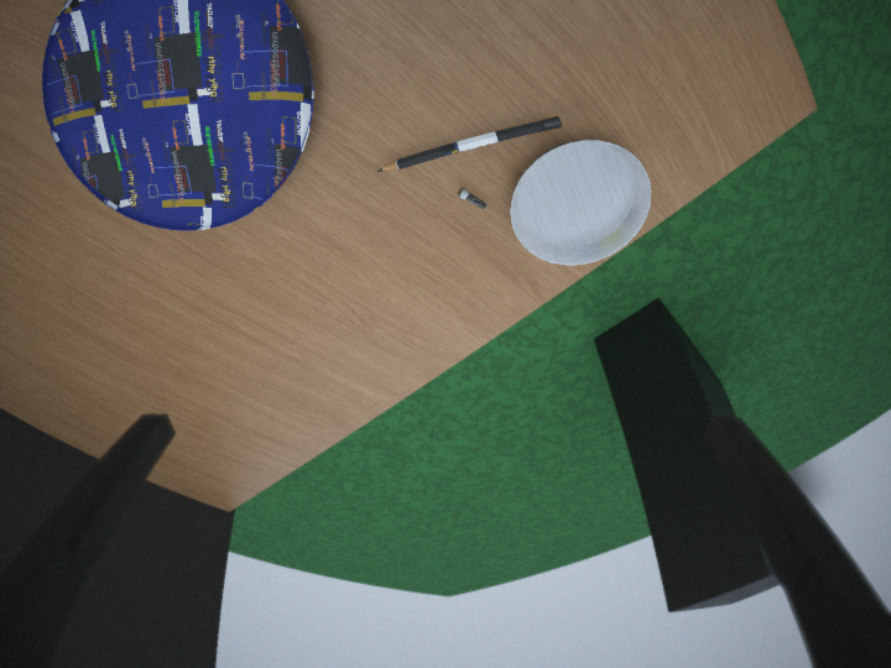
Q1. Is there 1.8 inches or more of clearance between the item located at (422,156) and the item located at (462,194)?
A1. no

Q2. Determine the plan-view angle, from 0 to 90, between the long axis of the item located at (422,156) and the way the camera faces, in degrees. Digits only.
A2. 76

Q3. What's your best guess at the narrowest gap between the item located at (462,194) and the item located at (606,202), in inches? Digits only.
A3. 0.8

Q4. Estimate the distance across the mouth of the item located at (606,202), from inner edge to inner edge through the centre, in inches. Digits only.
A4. 4.6

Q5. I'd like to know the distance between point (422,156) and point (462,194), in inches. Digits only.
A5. 1.8

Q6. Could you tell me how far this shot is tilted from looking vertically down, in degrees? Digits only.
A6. 47

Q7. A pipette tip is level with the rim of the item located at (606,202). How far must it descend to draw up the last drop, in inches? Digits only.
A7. 0.6

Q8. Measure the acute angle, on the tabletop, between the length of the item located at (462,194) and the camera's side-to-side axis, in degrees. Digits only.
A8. 36

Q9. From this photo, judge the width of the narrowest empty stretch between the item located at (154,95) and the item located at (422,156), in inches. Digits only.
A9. 2.3

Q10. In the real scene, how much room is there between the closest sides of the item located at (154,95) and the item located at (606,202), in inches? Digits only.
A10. 6.1

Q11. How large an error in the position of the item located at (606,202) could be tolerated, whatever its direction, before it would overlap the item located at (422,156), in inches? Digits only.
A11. 0.5

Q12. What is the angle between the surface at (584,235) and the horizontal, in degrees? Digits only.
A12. 0

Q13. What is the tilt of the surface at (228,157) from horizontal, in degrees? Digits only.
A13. 0

